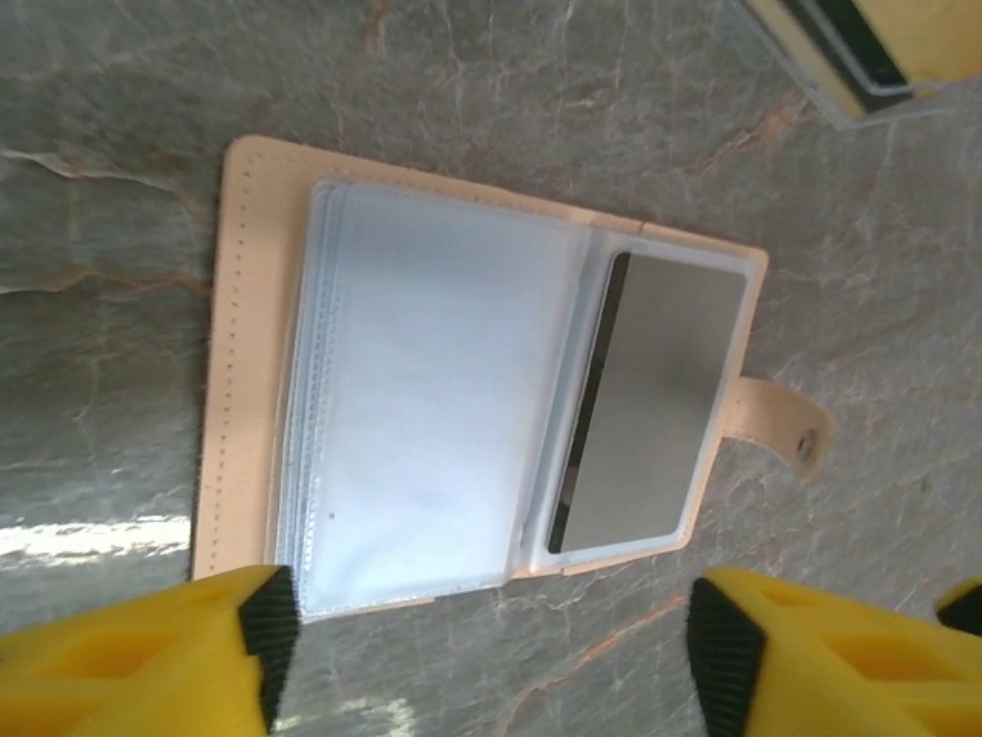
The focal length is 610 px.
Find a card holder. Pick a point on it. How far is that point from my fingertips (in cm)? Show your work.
Where the fingertips would meet: at (491, 593), depth ≈ 9.4 cm
Card holder: at (485, 390), depth ≈ 14.4 cm
Ahead = object depth − fingertip depth = 14.4 − 9.4 = 5.0 cm
Right of the fingertips ≈ -0.1 cm
Down from the fingertips ≈ -3.0 cm
Distance = √(ahead² + right² + down²) = √(5.0² + (-0.1)² + (-3.0)²) = 5.8 cm
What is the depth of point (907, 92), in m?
0.170
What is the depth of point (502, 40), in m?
0.128
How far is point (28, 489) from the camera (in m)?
0.109
